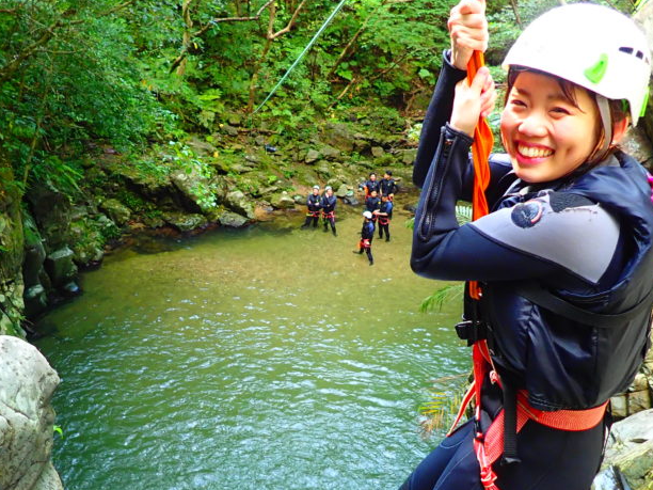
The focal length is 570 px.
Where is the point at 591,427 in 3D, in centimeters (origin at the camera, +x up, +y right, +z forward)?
(-59, 86, 180)

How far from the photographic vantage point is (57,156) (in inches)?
449

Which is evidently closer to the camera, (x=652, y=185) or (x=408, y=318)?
(x=652, y=185)

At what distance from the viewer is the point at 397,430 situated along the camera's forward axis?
7.01 metres

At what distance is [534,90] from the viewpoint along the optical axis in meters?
1.65

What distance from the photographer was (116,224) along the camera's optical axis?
14.3 metres

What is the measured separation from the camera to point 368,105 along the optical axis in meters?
24.9

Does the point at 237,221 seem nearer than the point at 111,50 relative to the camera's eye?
No

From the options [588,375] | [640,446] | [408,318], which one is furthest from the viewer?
[408,318]

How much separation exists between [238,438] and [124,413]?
1.56m

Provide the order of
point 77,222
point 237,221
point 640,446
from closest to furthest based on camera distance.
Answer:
point 640,446
point 77,222
point 237,221

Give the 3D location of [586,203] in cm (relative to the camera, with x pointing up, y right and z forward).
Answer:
(10, 68, 151)

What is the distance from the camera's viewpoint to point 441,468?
2.13 m

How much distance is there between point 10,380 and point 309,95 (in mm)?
20393

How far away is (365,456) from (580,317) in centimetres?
550

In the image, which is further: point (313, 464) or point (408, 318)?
point (408, 318)

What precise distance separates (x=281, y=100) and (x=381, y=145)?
4361 mm

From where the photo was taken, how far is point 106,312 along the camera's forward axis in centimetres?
997

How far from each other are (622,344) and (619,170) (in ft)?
1.59

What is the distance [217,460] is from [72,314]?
4.96m

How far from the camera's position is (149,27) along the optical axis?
9954 millimetres

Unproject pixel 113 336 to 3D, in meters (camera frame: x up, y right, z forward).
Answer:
(-1.51, -3.48, 9.03)

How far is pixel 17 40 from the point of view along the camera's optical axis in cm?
830
